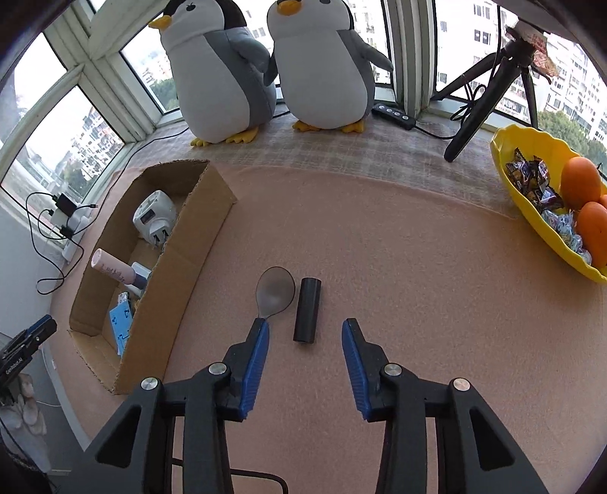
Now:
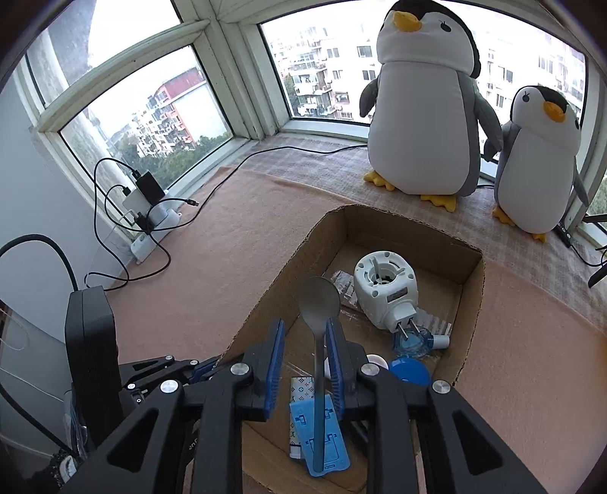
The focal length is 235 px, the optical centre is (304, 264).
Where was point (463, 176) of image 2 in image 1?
[247, 109]
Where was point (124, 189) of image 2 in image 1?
[49, 211]
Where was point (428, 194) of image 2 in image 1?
[230, 136]
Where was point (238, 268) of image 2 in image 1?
hidden
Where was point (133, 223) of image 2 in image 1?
[59, 234]
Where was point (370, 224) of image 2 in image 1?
[162, 177]
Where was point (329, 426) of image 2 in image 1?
[127, 323]
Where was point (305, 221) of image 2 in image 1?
hidden
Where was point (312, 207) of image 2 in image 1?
hidden
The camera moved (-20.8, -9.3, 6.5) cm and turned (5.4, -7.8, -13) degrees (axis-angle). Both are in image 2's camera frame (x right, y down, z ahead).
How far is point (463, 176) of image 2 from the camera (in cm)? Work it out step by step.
Match in image 1: (247, 109)
Lens distortion: too large to triangulate
Depth ≈ 24.7 cm
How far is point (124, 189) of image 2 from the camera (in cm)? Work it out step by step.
Match in image 1: (49, 211)
Lens distortion: too large to triangulate
Depth ≈ 34.6 cm
